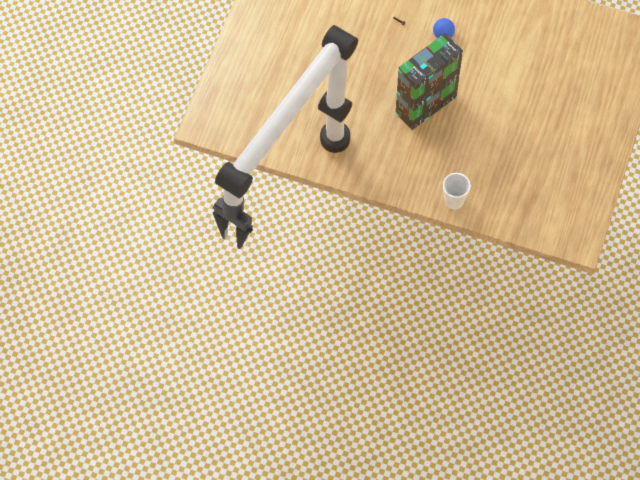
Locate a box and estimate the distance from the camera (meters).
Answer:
(428, 81), 3.825 meters

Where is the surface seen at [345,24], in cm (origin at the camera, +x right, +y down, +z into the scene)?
(6.5, -54.8, 412.2)

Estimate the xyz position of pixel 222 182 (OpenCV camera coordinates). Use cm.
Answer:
(-20.9, -12.3, 347.6)

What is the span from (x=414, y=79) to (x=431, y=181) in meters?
0.278

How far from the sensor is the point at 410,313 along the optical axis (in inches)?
188.75

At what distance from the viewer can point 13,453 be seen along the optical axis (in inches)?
182.27

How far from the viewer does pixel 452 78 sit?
3.916m

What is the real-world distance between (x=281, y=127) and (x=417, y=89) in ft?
1.461

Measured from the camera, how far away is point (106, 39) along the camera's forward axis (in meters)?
5.194

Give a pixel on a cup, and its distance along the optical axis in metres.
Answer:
[455, 190], 3.909 metres

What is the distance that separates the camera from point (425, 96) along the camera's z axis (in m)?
3.884

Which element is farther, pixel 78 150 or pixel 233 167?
pixel 78 150

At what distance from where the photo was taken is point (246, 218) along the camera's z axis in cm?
358.7

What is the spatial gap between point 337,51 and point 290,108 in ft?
0.562

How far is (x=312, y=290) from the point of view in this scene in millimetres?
4828

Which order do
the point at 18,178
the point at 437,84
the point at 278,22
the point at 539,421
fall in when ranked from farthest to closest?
the point at 18,178
the point at 539,421
the point at 278,22
the point at 437,84

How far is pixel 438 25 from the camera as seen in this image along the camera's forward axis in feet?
13.311

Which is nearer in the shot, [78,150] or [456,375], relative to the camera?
[456,375]

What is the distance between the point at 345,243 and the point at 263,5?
986 mm
